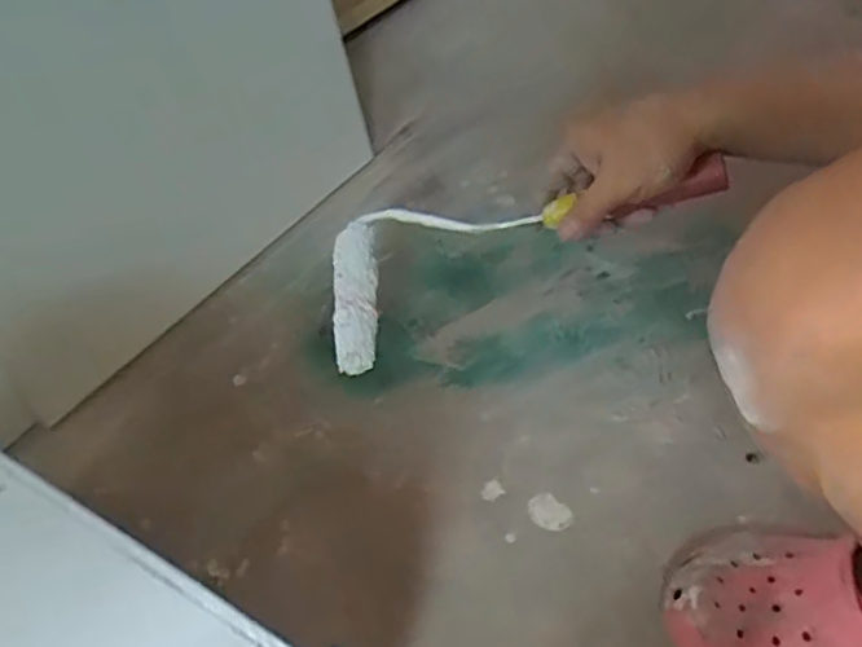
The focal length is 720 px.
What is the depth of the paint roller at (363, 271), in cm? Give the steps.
Endpoints: (334, 358), (723, 157)
Physical size ~ 32.5 cm
Size in the image = sqrt((723 - 334)**2 + (358 - 157)**2) = 438 px
Depth = focal length * physical size / size in the image = 720 * 32.5 / 438 = 53.4 cm
